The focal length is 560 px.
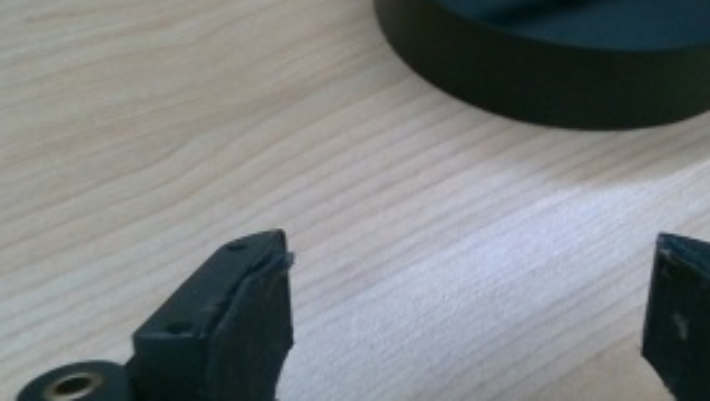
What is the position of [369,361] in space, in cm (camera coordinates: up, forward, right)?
(-3.9, 13.2, 0.4)

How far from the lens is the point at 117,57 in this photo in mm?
212

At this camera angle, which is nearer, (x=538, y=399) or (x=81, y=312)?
(x=538, y=399)

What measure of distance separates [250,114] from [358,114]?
0.035 metres

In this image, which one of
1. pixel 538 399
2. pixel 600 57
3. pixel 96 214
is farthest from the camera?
pixel 96 214

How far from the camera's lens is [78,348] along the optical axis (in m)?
0.144

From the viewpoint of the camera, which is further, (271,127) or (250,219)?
(271,127)

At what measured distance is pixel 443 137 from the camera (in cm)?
17.2

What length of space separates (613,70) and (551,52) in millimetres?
18

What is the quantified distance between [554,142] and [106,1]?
18.1cm

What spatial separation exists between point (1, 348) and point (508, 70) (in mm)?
153

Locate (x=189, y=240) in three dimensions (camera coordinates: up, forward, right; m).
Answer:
(-0.011, 0.160, -0.045)

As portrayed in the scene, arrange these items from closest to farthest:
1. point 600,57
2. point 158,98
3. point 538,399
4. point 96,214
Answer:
1. point 538,399
2. point 600,57
3. point 96,214
4. point 158,98

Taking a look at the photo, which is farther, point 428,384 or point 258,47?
point 258,47

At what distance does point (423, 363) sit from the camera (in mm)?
130

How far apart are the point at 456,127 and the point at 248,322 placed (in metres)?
0.111

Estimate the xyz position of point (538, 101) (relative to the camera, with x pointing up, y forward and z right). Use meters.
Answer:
(0.030, 0.164, 0.055)

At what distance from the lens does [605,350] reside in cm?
12.6

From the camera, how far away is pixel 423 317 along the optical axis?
0.137 meters

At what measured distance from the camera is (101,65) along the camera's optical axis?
211mm

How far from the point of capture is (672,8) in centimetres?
19.5

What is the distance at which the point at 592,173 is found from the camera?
157 millimetres

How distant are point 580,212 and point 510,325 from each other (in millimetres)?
41
